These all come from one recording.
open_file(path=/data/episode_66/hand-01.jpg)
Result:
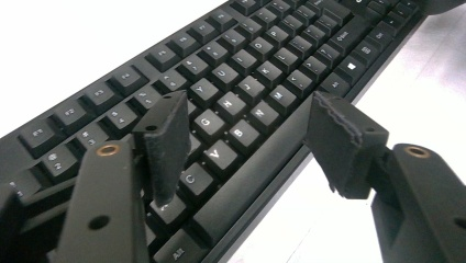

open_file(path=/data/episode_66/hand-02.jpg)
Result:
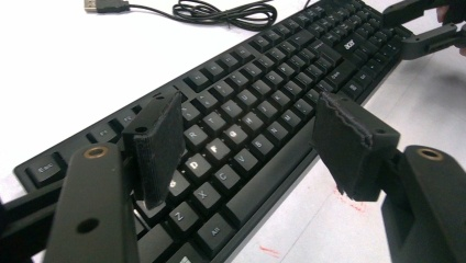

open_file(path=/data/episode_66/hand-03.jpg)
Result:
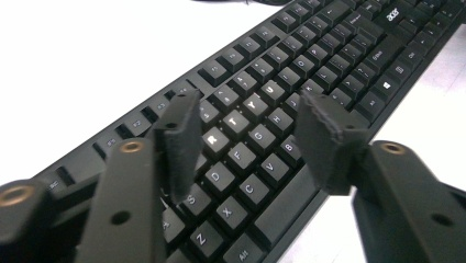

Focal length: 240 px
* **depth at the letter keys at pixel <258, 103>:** 0.165 m
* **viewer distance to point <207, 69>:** 0.176 m
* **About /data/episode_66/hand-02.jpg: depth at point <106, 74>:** 0.219 m
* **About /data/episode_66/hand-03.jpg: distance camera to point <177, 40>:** 0.219 m
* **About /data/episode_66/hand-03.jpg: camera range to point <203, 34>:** 0.225 m
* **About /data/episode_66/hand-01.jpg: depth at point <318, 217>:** 0.137 m
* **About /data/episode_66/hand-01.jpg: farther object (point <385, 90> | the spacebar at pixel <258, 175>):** point <385, 90>
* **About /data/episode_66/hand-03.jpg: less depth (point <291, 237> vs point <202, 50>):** point <291, 237>
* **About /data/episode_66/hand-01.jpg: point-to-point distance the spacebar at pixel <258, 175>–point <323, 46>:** 0.116 m
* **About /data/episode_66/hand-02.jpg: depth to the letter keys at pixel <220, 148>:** 0.171 m
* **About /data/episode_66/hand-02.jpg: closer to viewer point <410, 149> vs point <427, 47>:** point <410, 149>
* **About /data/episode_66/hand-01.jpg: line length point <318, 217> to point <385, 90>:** 0.121 m
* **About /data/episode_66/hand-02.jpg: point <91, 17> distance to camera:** 0.263 m
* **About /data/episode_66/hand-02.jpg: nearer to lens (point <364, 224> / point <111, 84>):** point <364, 224>
